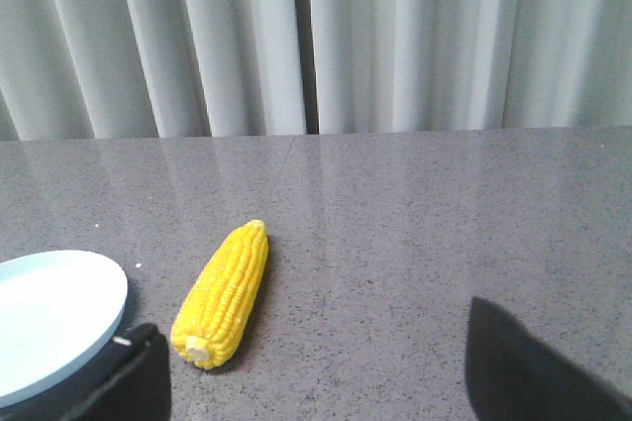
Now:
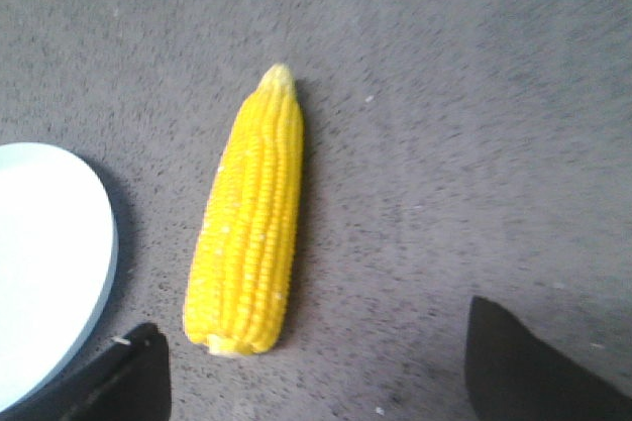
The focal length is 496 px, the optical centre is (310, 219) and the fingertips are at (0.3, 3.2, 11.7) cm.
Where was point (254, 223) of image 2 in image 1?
[231, 279]
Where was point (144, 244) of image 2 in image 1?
[142, 315]
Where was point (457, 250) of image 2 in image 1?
[360, 320]
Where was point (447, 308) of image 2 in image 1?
[350, 349]
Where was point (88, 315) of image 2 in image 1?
[92, 343]
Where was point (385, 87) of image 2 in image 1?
[323, 241]
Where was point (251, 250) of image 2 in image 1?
[227, 291]
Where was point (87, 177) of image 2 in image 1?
[113, 269]
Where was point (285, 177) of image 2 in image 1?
[254, 264]
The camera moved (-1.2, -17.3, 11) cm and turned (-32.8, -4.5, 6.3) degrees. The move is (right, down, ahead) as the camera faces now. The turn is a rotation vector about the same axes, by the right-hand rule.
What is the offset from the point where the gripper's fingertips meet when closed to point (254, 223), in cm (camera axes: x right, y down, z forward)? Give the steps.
Match in image 1: (231, 279)
Lens distortion: small
Corrected for the turn = (231, 279) rotated by (32.8, 4.5, -6.3) degrees = (256, -13)
Shift in y = -13 − 223 = -236 px
Pixels from centre = -13 − 219 = -232 px
Depth = (focal length × move down − pixels from centre × move ahead) ÷ shift = (496 × (-17.3) − (-232) × 11) ÷ (-236) = (-8580.8 − (-2552)) ÷ (-236) = -6028.8 ÷ (-236) = 25.5 cm
Right of the camera = (x − centre x) × depth ÷ focal length = (254 − 310) × 25.5 ÷ 496 = -2.9 cm
Down from the camera = (y − centre y) × depth ÷ focal length = (223 − 219) × 25.5 ÷ 496 = 0.2 cm
Offset = (right, down, depth) − fingertips = (-2.9, 0.2, 25.5) − (0.3, 3.2, 11.7) = (-3.2, -3.0, 13.8) cm
Between the fingers? no
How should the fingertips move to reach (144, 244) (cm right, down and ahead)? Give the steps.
Match in image 1: (142, 315)
Lens distortion: small
Corrected for the turn = (142, 315) rotated by (32.8, 4.5, -6.3) degrees = (174, 39)
Shift in y = 39 − 244 = -205 px
Pixels from centre = 39 − 219 = -180 px
Depth = (focal length × move down − pixels from centre × move ahead) ÷ shift = (496 × (-17.3) − (-180) × 11) ÷ (-205) = (-8580.8 − (-1980)) ÷ (-205) = -6600.8 ÷ (-205) = 32.2 cm
Right of the camera = (x − centre x) × depth ÷ focal length = (144 − 310) × 32.2 ÷ 496 = -10.8 cm
Down from the camera = (y − centre y) × depth ÷ focal length = (244 − 219) × 32.2 ÷ 496 = 1.6 cm
Offset = (right, down, depth) − fingertips = (-10.8, 1.6, 32.2) − (0.3, 3.2, 11.7) = (-11.1, -1.6, 20.5) cm
Between the fingers? no
